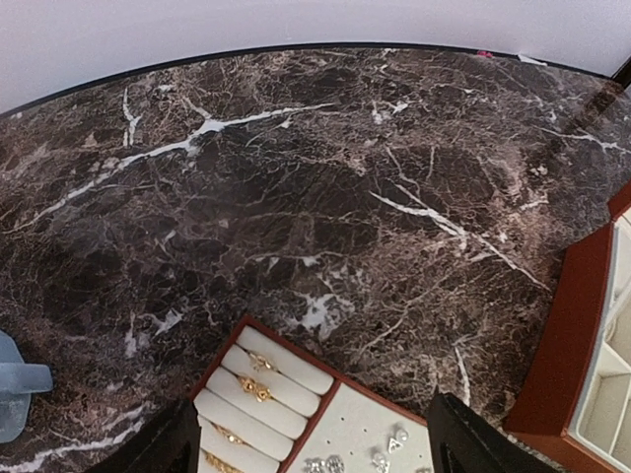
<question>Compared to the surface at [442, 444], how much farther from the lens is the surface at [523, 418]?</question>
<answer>Around 89 millimeters</answer>
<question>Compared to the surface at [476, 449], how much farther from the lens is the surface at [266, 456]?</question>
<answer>Around 86 millimeters</answer>
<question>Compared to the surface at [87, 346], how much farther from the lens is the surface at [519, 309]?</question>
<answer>Around 41 millimeters</answer>
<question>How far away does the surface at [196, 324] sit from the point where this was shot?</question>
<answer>Around 191 millimeters</answer>
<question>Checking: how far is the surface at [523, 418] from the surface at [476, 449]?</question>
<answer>Around 165 millimeters</answer>
